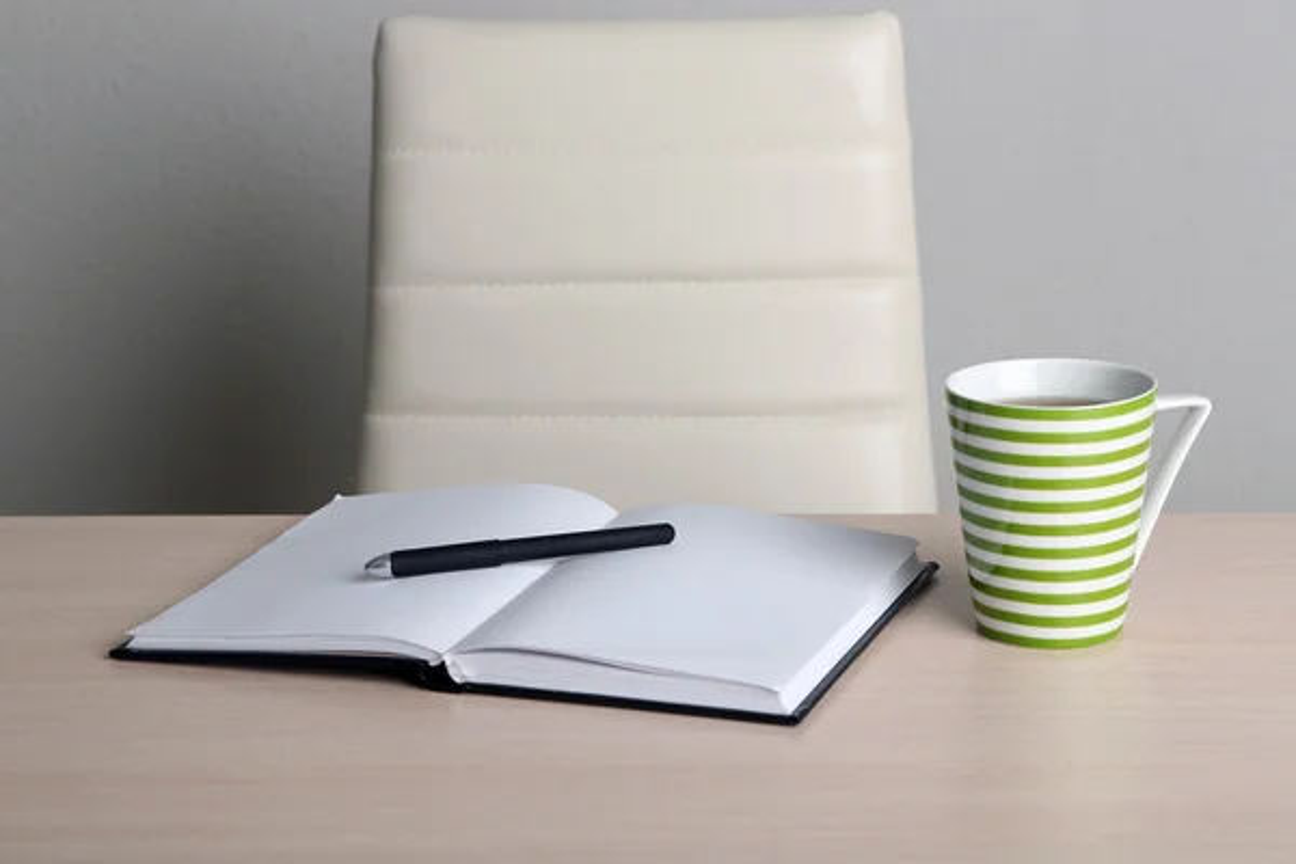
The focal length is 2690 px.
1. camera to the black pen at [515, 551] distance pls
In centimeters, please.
Looks like 120.2 cm.
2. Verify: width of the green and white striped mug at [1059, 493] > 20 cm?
no
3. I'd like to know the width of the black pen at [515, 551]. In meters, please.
Maybe 0.010 m.
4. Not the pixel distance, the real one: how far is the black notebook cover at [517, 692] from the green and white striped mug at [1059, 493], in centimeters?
~24.1 cm
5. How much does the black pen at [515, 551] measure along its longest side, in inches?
Roughly 5.4 in.
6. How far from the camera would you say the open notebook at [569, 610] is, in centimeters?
113.3 cm.
